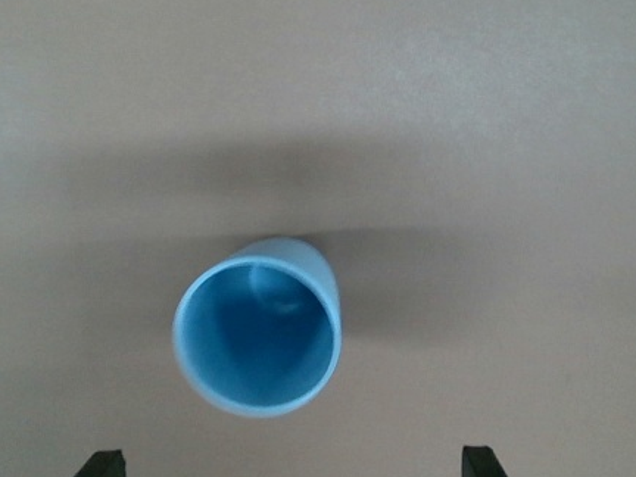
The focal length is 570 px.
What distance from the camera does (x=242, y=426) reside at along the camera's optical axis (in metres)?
0.373

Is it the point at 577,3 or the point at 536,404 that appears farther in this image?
the point at 536,404

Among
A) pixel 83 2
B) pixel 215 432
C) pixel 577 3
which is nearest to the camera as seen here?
pixel 577 3

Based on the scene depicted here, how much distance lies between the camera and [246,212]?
0.346 metres

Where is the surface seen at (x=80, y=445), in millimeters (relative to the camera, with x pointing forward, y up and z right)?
(388, -142, -162)

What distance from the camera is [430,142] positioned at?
12.91 inches

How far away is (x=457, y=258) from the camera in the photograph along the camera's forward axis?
1.112ft

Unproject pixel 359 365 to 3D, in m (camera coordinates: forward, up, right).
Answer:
(0.358, -0.080, 0.027)

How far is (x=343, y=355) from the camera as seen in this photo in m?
0.357

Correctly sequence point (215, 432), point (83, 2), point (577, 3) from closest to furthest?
point (577, 3)
point (83, 2)
point (215, 432)

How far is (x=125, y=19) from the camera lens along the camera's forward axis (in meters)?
0.332

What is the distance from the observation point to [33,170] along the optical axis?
0.354 metres

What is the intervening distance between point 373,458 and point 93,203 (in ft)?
0.791

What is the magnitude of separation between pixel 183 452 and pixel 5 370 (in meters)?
0.131

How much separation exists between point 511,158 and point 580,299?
0.313 ft

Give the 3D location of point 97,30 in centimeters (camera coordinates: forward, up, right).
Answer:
(33.4, 12.1, -12.7)

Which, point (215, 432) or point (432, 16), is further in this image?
point (215, 432)

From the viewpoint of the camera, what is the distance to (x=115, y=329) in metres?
0.368

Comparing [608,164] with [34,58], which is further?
[34,58]

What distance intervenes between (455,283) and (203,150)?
17.0cm

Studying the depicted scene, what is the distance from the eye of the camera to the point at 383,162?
1.091ft

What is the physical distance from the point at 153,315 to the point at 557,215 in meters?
0.254

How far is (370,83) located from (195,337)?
0.558ft
